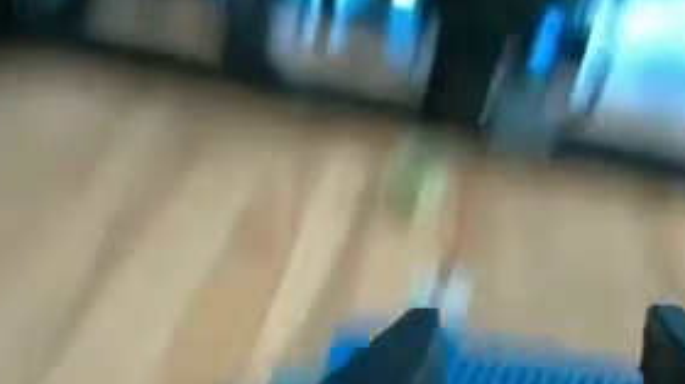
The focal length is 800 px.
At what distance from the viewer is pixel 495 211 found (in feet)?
1.863

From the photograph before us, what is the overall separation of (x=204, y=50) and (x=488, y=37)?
23.5cm

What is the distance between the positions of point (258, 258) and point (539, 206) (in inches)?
8.54

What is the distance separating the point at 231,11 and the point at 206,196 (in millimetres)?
171

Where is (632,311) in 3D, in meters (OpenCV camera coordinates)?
(0.185, 0.076, 0.487)

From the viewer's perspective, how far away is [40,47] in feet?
2.180

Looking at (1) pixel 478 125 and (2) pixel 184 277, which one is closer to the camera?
(2) pixel 184 277

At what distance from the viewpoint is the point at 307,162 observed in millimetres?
591

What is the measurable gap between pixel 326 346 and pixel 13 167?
243mm

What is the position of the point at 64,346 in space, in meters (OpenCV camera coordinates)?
(-0.132, 0.075, 0.414)

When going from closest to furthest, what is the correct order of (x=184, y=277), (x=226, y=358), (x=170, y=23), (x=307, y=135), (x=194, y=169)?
1. (x=226, y=358)
2. (x=184, y=277)
3. (x=194, y=169)
4. (x=307, y=135)
5. (x=170, y=23)

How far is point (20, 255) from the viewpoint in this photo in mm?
469

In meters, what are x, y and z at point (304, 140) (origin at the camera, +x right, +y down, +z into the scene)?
(-0.026, -0.039, 0.618)

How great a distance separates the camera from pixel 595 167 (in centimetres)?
63.6

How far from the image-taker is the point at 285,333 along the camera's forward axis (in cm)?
43.7

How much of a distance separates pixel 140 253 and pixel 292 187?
121 millimetres

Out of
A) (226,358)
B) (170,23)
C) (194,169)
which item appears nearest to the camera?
(226,358)

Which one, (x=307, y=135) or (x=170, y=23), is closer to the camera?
(x=307, y=135)

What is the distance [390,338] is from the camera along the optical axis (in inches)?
3.68

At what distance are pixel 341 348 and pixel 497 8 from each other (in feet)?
1.097

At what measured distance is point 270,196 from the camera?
547mm

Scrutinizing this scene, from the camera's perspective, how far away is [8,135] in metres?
0.572

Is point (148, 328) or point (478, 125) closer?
point (148, 328)
